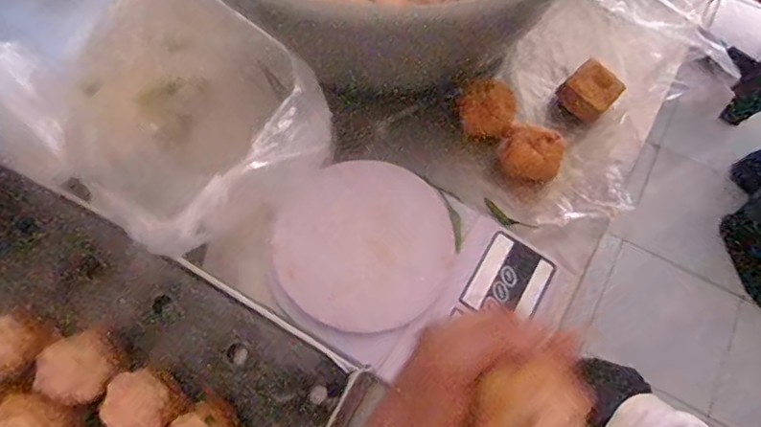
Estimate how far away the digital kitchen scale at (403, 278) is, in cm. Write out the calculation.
Edge pixels: (317, 173), (557, 325)
Real span: about 21.8 cm
Span in the image = sqrt((557 - 317)^2 + (325 - 173)^2) = 284 px
Focal length: about 530 px
Depth = focal length * real span / span in the image = 530 * 21.8 / 284 = 40.7 cm
